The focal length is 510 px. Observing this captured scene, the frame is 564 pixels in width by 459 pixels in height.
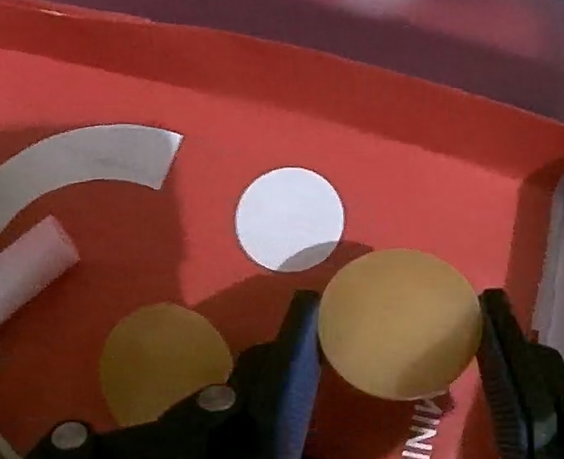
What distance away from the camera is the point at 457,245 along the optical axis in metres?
0.143

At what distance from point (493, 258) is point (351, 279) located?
0.176ft

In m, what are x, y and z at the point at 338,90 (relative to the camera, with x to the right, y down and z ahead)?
(0.016, -0.040, 0.143)

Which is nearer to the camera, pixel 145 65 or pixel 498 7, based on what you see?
pixel 498 7

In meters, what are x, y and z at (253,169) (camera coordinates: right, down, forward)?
(-0.009, -0.018, 0.157)

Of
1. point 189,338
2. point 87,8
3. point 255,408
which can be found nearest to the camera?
point 255,408

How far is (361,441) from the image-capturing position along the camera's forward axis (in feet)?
0.431

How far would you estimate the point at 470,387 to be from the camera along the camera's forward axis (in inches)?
5.19

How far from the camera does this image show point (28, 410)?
14.1 centimetres

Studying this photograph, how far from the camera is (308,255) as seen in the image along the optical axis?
0.486 feet

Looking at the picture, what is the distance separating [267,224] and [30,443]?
0.106m

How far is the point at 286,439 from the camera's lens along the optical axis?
0.077m

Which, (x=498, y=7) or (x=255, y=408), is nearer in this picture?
(x=255, y=408)

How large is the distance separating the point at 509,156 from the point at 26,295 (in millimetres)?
152

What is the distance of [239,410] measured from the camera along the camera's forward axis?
0.260 ft

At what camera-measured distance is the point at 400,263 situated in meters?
0.111

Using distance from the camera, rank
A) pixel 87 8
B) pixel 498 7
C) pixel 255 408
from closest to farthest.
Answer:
1. pixel 255 408
2. pixel 498 7
3. pixel 87 8

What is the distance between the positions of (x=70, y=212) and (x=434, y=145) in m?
0.119

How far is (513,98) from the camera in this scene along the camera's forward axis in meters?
0.129

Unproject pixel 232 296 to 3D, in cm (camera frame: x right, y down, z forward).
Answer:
(-1.5, 2.0, 14.8)

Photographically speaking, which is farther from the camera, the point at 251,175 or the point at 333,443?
the point at 251,175

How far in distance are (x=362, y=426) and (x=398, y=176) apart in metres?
0.074

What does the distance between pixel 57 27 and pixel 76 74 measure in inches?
0.79
